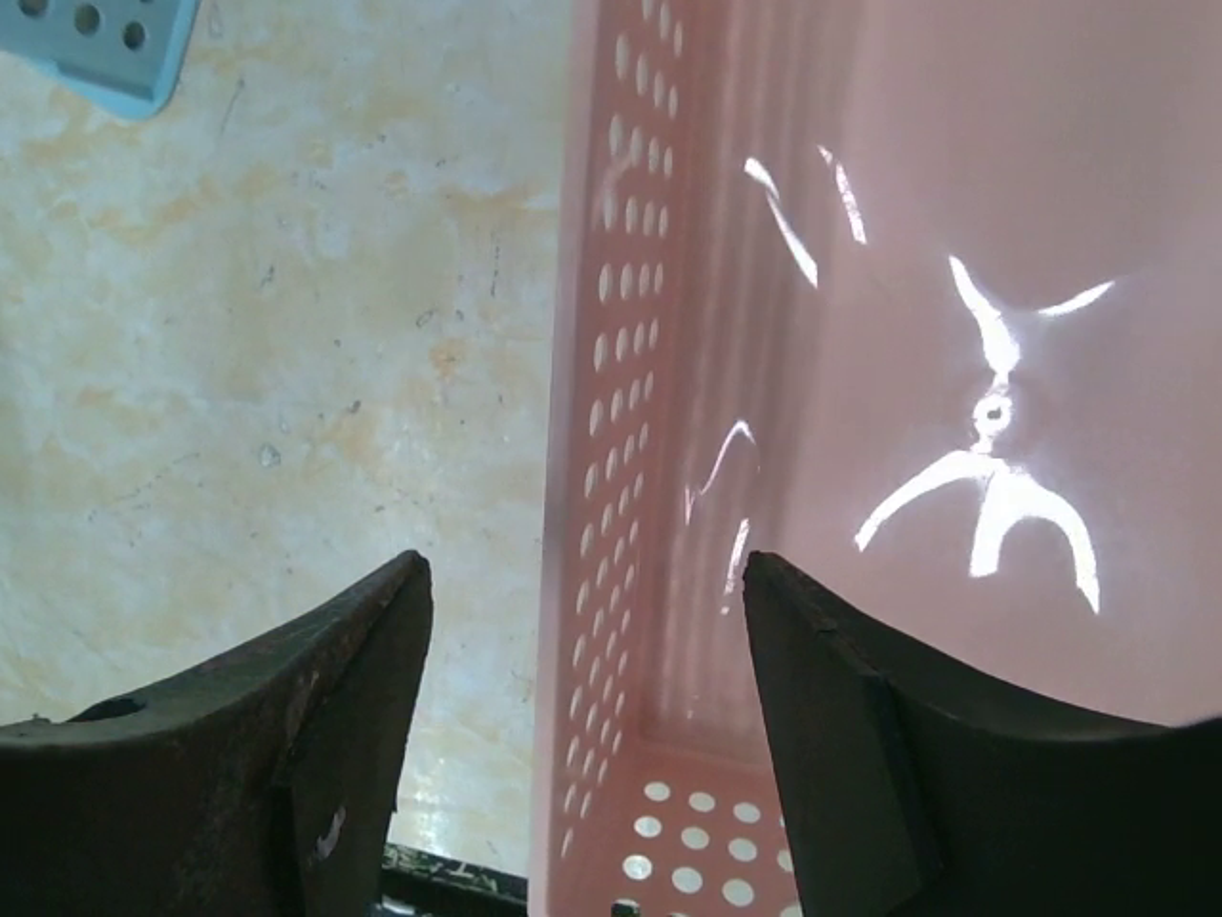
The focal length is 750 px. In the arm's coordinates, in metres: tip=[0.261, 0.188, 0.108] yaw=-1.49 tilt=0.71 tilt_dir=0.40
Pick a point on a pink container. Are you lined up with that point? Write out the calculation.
Pink container: pixel (888, 325)
Going straight down, the gripper lands at: (673, 468)
Gap right in the picture ≈ 0.062 m
Gap up in the picture ≈ 0.046 m
Picture right, in the arm's axes = (cos(yaw), sin(yaw)) = (cos(-1.49), sin(-1.49)) = (0.081, -0.997)
Picture up, in the arm's axes = (-sin(yaw), cos(yaw)) = (0.997, 0.081)
Move = gap right * picture right + gap up * picture up = 0.062 * (0.081, -0.997) + 0.046 * (0.997, 0.081) = (0.051, -0.058) m
New position = tip + move = (0.261, 0.188) + (0.051, -0.058) = (0.312, 0.130) m
Distance to move = sqrt(0.051^2 + (-0.058)^2) = 0.077 m
Lined up (within 0.02 m)? 0.077 >= 0.02, so no
